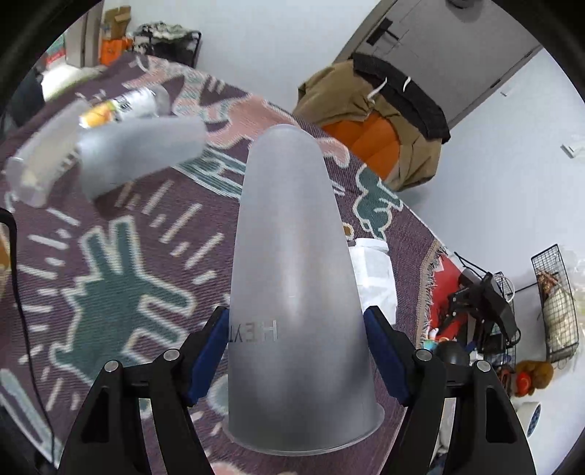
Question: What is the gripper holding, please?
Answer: The gripper is holding a tall, frosted grey cup between its two black fingers.

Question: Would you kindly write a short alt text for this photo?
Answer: A black gripper holds a frosted grey cup above a table covered with a colourful hand-patterned cloth.

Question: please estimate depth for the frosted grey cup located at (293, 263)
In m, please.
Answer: 0.099 m.

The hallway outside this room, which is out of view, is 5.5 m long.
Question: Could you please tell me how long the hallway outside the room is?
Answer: The hallway is 5.5 m long.

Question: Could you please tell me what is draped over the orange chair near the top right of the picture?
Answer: Brown and black clothing, which looks like jackets, is draped over it.

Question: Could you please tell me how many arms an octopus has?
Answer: An octopus has eight arms.

